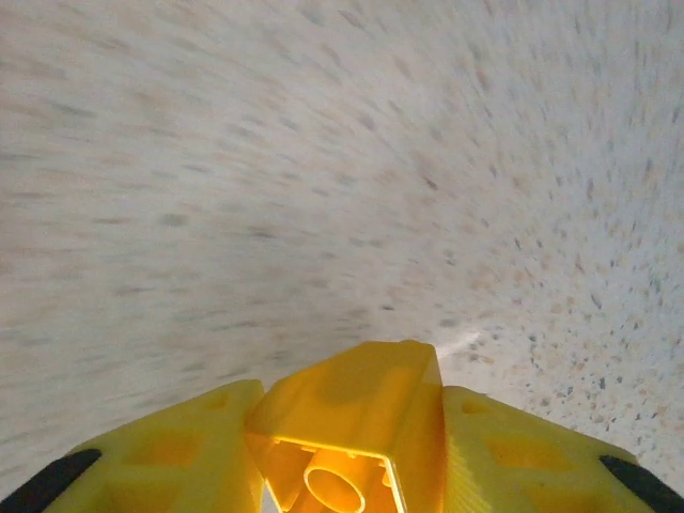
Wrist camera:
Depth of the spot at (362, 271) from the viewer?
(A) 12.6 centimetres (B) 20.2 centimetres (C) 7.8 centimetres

A

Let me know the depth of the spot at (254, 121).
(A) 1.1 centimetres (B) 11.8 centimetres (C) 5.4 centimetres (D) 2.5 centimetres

B

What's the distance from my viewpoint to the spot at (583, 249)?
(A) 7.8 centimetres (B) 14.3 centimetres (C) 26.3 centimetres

B

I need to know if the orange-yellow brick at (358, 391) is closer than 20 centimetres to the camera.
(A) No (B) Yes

B

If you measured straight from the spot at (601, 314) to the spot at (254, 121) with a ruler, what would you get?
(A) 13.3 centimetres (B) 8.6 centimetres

A

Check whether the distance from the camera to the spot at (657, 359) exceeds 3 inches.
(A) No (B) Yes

B

